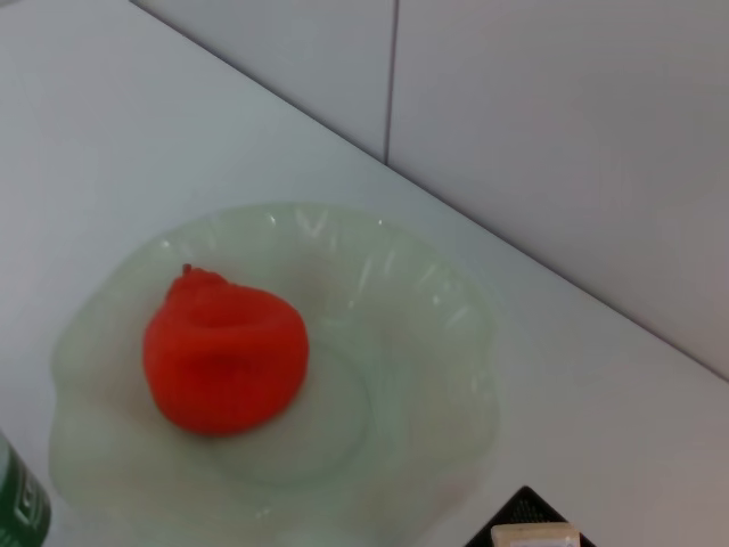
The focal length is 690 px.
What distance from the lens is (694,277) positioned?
38.2 centimetres

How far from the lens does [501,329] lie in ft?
1.39

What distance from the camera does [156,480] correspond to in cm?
34.1

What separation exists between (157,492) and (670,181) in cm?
30.2

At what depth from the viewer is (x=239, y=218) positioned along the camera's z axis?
40.5 cm

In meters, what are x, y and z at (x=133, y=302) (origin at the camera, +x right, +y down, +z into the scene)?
(-0.127, 0.015, 0.368)

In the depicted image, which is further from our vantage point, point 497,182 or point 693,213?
point 497,182

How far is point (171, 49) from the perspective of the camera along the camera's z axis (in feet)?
2.02

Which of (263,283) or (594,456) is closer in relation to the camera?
(594,456)

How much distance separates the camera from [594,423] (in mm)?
382

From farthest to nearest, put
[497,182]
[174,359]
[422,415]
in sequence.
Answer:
[497,182] > [422,415] > [174,359]

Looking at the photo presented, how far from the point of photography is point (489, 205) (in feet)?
1.54

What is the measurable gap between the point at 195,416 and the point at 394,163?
0.839 ft

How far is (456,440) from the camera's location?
37.0 cm

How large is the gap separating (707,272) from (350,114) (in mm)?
276

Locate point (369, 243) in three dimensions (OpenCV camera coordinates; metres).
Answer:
(-0.002, -0.019, 0.414)

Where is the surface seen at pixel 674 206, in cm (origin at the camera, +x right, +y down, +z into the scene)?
(15.9, -3.6, 36.6)

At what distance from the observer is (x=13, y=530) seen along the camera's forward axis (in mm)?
278

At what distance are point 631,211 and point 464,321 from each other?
0.11 meters

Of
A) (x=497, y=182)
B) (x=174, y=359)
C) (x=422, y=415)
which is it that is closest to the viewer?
(x=174, y=359)

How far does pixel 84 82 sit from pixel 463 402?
1.374ft

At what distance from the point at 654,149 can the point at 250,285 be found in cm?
23.8

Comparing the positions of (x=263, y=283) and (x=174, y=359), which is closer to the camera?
(x=174, y=359)
